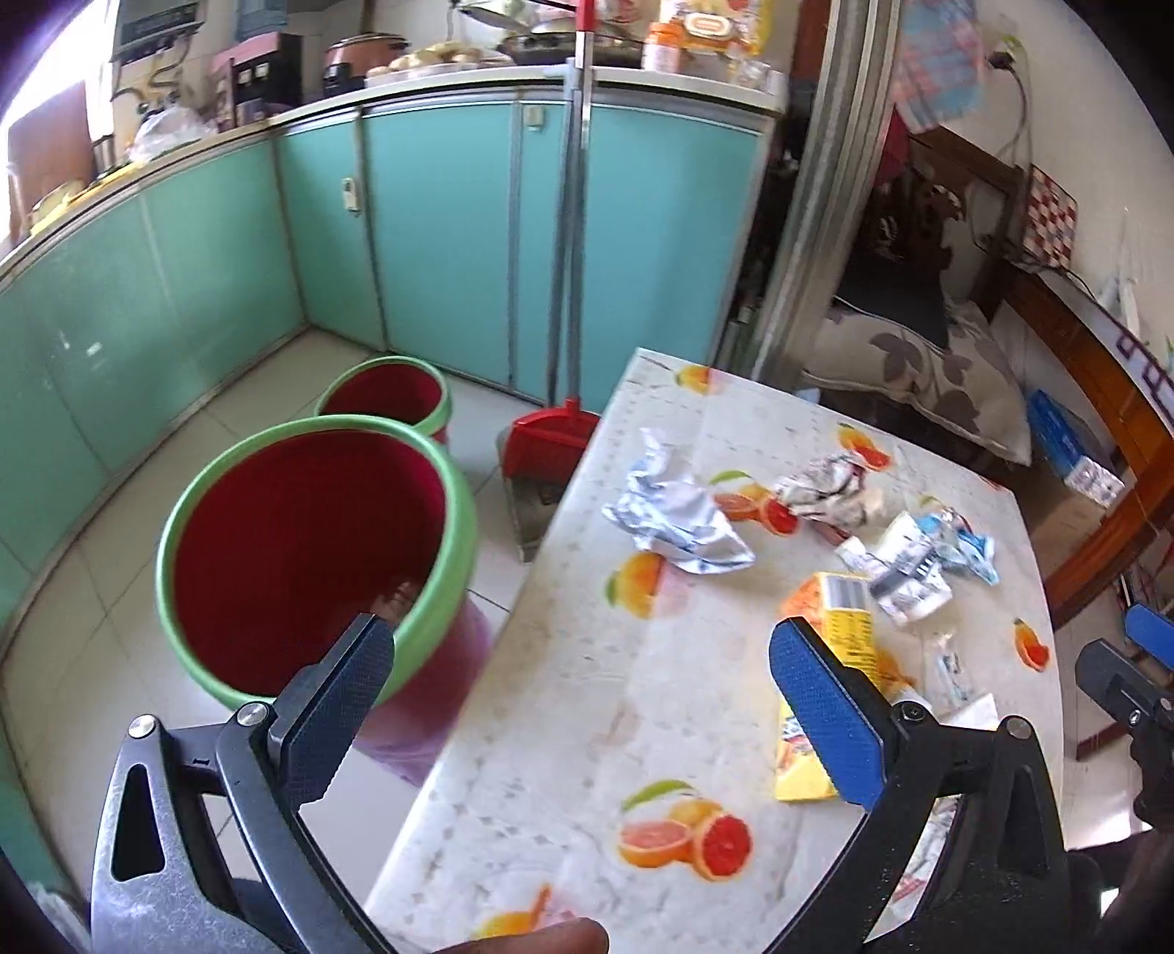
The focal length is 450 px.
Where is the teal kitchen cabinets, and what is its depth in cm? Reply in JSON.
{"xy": [439, 235], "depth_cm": 84.8}
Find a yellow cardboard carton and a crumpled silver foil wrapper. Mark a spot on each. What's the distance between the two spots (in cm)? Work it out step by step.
Yellow cardboard carton: pixel (849, 630), depth ~ 21.0 cm
Crumpled silver foil wrapper: pixel (672, 514), depth ~ 29.2 cm
Gap across the image ~ 10.9 cm
Depth gap = 29.2 - 21.0 = 8.2 cm
Distance = sqrt(gap across the image**2 + depth gap**2) = sqrt(10.9**2 + 8.2**2) = 13.6 cm
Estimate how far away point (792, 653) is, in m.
0.096
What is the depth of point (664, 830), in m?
0.188
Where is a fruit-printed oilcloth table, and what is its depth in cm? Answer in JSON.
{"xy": [587, 660], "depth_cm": 25.6}
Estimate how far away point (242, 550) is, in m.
0.311
